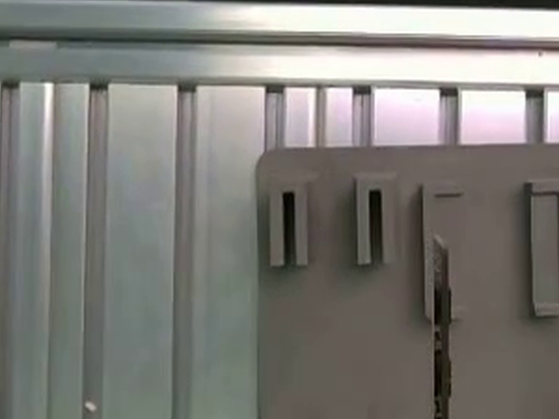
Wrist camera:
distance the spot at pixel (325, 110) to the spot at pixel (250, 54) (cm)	4.2
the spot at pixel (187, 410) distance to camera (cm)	34.6
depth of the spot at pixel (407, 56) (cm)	32.8
